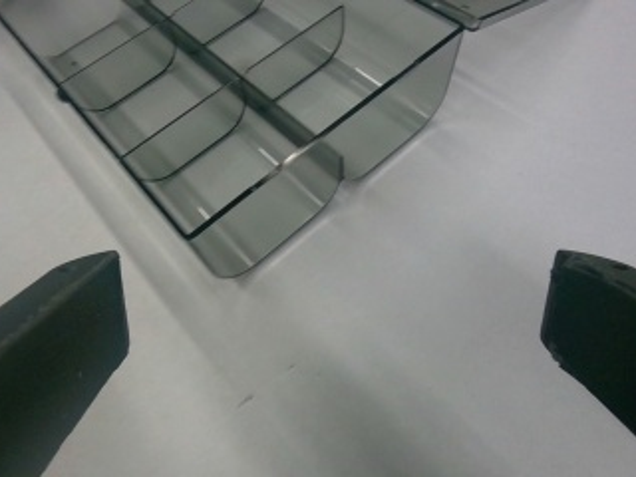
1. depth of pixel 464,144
Its depth is about 185mm.
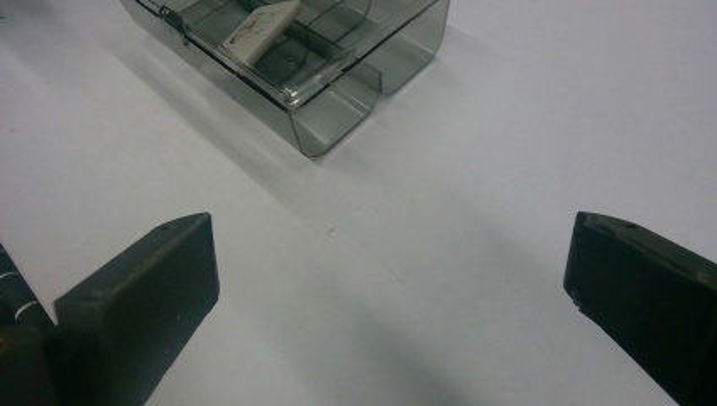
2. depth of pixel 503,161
Its depth is about 200mm.
